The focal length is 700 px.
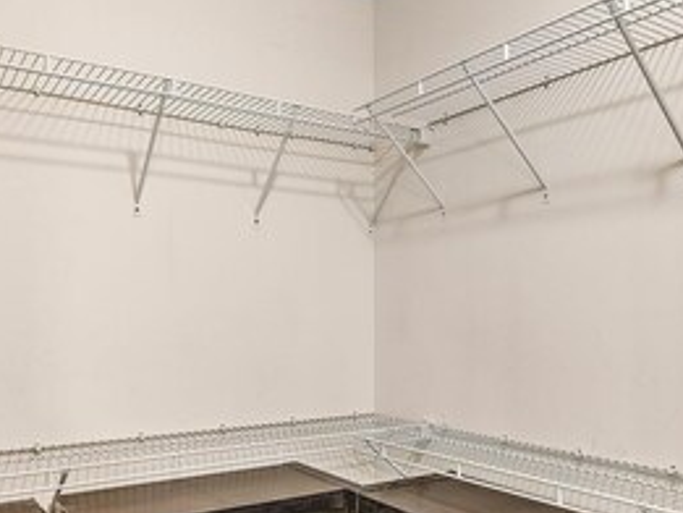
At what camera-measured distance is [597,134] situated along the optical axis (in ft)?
5.90

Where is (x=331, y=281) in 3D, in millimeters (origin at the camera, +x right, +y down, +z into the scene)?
(-32, 99, 2459)

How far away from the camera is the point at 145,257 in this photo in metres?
2.09

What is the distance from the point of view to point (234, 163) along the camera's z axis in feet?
7.55

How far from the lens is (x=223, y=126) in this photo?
2269mm

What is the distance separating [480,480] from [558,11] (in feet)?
4.13

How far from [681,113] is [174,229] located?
1.40m

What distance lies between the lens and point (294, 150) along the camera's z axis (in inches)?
95.1

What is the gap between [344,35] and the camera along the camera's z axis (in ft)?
8.47

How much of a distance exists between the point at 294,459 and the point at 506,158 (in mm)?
1101

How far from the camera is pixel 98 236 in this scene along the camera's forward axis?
6.64ft

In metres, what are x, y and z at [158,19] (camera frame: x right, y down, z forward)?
(-0.54, -0.68, 2.20)

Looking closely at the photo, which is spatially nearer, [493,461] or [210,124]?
[493,461]

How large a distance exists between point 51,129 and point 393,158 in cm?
111

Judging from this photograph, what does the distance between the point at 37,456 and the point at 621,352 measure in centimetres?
153

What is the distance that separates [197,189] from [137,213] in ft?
0.68

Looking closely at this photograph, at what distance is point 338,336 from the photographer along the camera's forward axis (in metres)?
2.46

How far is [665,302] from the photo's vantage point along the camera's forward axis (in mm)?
1600

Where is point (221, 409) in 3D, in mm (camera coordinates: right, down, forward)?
(-375, 489, 2180)

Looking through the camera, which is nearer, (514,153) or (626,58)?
(626,58)

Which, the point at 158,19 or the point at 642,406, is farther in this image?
the point at 158,19
